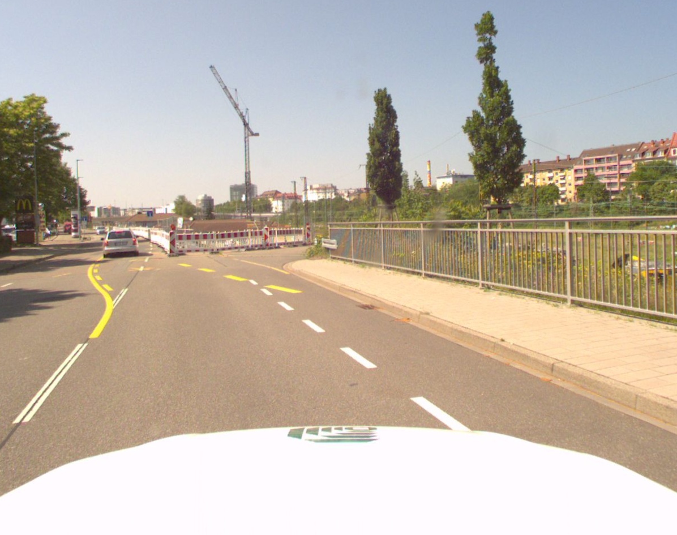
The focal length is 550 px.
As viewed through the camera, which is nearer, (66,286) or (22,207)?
(66,286)

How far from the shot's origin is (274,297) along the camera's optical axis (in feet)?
36.8

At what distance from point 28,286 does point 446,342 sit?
41.8 feet

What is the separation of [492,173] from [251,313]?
24.2 feet

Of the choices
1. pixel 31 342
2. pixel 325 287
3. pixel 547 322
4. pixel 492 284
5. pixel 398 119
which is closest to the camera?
pixel 547 322

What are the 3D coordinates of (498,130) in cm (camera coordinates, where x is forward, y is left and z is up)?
(1302, -382, 325)

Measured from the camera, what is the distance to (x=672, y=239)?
21.7 ft

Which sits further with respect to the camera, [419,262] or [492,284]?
[419,262]

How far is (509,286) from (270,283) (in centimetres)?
609

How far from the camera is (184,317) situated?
9156 mm

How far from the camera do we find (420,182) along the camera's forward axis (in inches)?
1284

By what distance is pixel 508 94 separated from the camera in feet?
42.0

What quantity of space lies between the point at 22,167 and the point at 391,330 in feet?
164

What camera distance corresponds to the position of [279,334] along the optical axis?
764cm

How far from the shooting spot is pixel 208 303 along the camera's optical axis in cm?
1071

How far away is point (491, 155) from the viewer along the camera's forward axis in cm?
1316

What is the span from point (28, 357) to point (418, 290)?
258 inches

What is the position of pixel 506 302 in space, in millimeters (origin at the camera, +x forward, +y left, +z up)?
(8903, -2670, -519)

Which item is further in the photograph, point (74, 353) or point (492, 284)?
point (492, 284)

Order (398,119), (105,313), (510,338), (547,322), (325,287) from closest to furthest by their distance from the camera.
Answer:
1. (510,338)
2. (547,322)
3. (105,313)
4. (325,287)
5. (398,119)

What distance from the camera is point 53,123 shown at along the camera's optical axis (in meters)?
50.1

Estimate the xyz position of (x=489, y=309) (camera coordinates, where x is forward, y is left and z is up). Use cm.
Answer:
(833, -224, -59)

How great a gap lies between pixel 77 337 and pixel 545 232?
7.21 m
